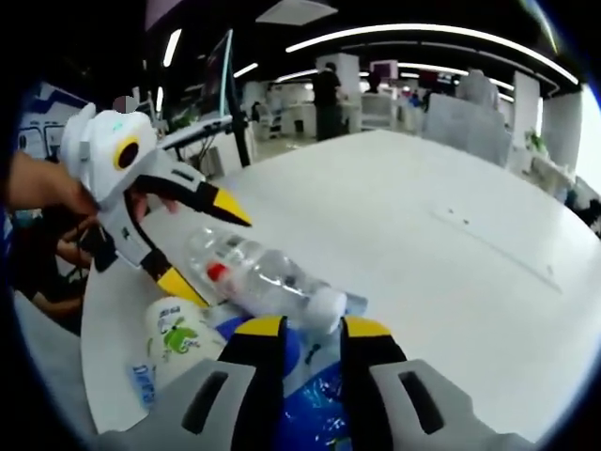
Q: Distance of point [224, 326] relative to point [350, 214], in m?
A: ~0.22 metres
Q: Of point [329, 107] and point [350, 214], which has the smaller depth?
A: point [350, 214]
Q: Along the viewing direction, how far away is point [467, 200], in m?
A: ~0.29 metres
